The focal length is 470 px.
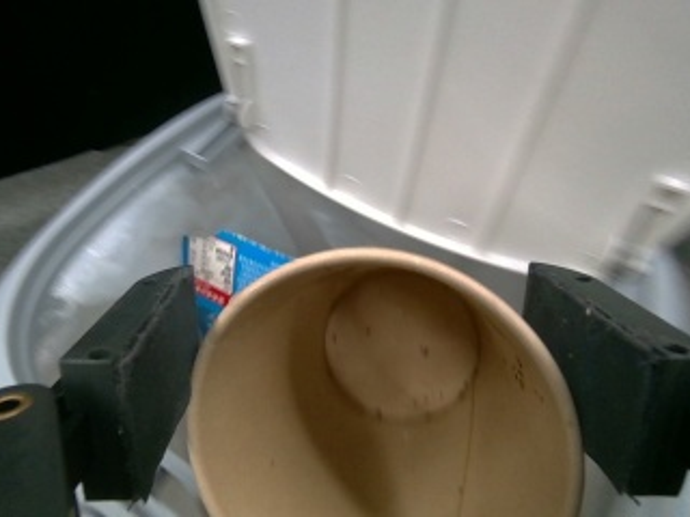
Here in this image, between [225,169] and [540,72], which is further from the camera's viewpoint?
[225,169]

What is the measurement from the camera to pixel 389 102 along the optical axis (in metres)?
0.154

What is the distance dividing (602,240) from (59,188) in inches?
60.13

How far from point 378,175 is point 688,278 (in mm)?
1377

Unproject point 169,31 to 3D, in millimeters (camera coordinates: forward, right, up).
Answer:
(1177, -454, 587)

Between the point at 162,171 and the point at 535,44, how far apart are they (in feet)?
0.425

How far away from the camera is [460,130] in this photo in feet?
0.486

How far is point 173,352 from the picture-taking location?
0.082m

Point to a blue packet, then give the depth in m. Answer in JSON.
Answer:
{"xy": [233, 268], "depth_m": 0.187}

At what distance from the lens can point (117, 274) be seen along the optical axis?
16.1 cm

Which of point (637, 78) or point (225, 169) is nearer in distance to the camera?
point (637, 78)

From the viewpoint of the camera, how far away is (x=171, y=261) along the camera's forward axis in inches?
7.25

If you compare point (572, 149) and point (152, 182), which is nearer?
point (572, 149)

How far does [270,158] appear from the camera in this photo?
0.644 feet

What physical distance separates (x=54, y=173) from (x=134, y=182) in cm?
147.1

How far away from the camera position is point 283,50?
0.160 meters

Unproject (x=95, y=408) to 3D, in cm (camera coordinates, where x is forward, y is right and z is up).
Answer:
(6.4, -3.5, -2.1)

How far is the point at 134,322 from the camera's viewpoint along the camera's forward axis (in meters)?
0.073

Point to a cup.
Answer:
(384, 399)
